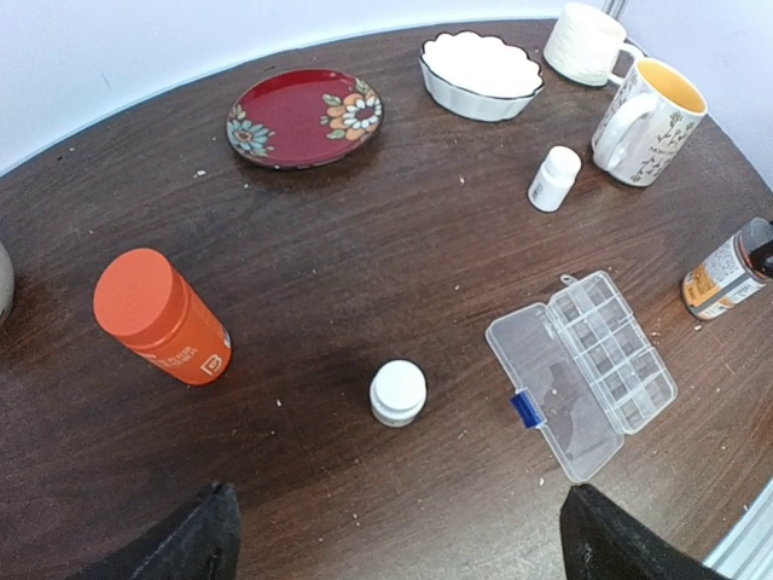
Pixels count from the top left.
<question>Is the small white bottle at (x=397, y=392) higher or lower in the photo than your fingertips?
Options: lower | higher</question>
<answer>higher</answer>
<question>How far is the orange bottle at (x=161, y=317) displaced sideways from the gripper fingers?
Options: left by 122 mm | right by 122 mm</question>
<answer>left by 122 mm</answer>
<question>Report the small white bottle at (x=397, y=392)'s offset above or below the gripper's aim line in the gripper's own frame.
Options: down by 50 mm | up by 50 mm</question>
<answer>down by 50 mm</answer>
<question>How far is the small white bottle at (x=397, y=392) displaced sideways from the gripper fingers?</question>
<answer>left by 2 mm</answer>
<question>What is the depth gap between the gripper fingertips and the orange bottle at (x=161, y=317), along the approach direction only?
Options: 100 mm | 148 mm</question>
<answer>100 mm</answer>
